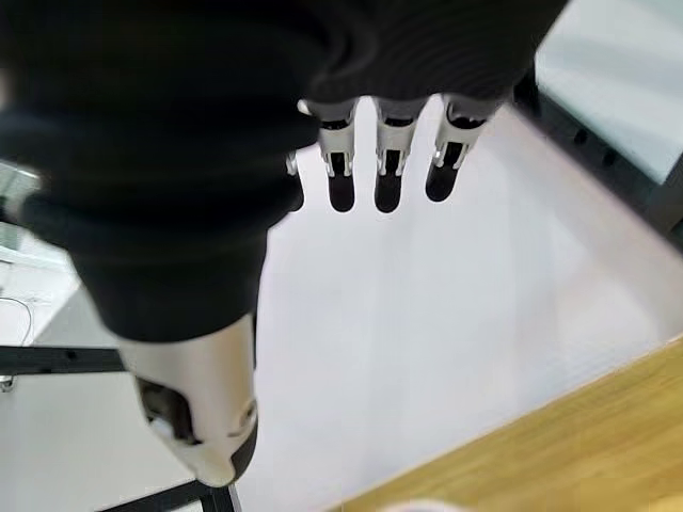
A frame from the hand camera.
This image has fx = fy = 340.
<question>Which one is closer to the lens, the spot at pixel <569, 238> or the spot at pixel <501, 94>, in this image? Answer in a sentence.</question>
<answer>Out of the spot at pixel <569, 238> and the spot at pixel <501, 94>, closest to the camera is the spot at pixel <501, 94>.</answer>
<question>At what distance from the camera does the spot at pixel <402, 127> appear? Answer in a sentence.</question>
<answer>Measured from the camera, the spot at pixel <402, 127> is 12.1 centimeters away.</answer>
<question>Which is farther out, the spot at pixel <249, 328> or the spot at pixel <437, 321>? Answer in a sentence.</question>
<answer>For the spot at pixel <249, 328> versus the spot at pixel <437, 321>, the deeper object is the spot at pixel <437, 321>.</answer>
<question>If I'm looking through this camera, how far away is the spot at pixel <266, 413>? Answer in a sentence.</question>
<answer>Along the camera's viewing axis, the spot at pixel <266, 413> is 46.3 centimeters out.</answer>
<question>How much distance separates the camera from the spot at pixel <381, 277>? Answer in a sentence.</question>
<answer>The camera sees the spot at pixel <381, 277> at a depth of 42.7 centimeters.</answer>
